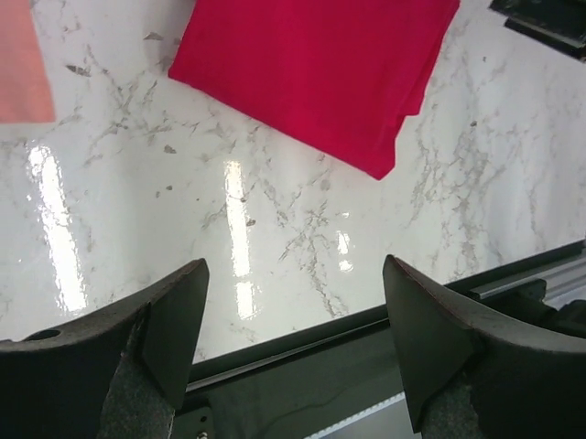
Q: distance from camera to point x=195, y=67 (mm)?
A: 294 mm.
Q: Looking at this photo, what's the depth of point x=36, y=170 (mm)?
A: 273 mm.
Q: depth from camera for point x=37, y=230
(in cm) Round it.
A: 28 cm.
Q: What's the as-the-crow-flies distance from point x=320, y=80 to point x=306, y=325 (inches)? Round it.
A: 11 in.
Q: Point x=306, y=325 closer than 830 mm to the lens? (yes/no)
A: Yes.
